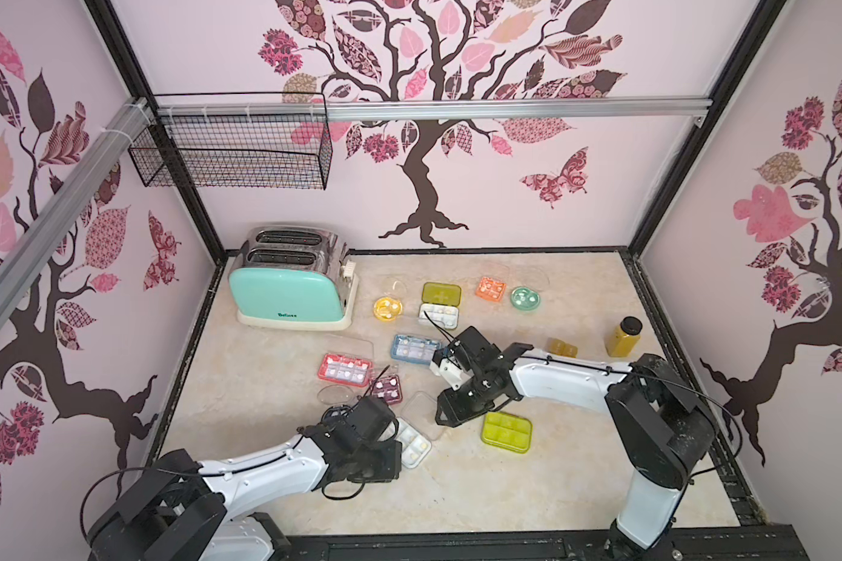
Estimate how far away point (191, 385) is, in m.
0.98
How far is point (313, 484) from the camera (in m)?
0.59
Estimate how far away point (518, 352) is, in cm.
69.0
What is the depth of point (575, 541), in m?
0.77
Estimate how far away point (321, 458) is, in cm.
59.5
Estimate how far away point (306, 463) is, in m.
0.57
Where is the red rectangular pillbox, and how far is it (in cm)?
(336, 368), 98.9 cm
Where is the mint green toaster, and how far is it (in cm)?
(288, 277), 97.9 cm
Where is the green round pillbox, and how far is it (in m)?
(523, 298), 1.126 m
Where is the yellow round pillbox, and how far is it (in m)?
(387, 309), 1.093 m
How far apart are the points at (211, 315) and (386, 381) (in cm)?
48.2
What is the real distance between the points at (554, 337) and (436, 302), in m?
0.30
